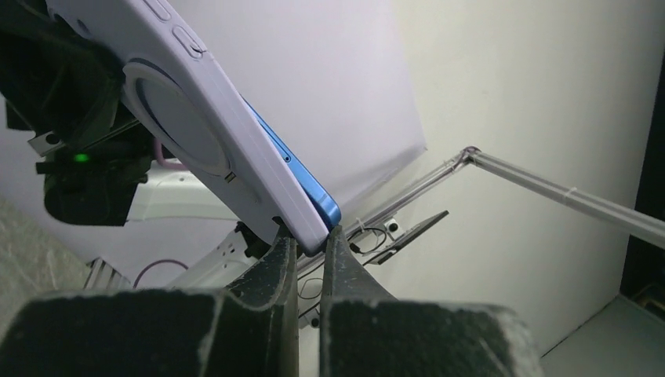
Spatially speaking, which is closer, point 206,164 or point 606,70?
point 206,164

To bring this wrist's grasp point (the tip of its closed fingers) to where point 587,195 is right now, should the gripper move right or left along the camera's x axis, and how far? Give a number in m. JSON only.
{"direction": "right", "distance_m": 0.517}

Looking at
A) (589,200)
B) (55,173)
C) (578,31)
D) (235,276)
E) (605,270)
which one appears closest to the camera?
(55,173)

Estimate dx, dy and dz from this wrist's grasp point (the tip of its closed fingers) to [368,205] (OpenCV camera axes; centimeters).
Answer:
(11.6, 2.7, 87.3)

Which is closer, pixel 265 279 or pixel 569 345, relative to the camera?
pixel 265 279

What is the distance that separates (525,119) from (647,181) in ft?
3.366

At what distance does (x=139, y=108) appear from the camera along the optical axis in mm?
149

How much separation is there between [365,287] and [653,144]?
7.030 feet

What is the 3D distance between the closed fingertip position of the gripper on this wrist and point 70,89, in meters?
0.147

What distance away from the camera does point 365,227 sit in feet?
2.963

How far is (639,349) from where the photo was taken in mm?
1952

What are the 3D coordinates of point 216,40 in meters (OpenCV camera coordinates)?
(-0.226, -0.294, 0.659)

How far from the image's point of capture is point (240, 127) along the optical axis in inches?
4.56

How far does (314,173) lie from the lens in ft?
2.916

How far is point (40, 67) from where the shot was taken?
0.173 metres

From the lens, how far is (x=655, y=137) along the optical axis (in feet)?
5.119

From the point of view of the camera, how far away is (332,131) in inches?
34.18

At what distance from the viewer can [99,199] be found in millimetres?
287

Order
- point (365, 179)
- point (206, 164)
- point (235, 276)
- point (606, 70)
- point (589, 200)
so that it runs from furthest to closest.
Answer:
point (606, 70) > point (365, 179) > point (589, 200) > point (235, 276) > point (206, 164)

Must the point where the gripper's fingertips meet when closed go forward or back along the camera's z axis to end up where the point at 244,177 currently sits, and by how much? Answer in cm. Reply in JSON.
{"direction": "back", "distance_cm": 2.0}

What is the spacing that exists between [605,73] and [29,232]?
178.8 cm

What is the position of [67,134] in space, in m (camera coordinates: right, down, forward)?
(-0.145, -0.031, 0.183)

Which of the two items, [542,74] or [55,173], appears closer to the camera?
[55,173]

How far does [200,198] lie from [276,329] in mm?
356

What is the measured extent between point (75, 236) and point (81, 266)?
6.8cm

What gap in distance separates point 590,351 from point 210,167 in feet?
8.633

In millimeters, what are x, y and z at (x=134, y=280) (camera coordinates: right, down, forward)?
(-462, 211, 786)
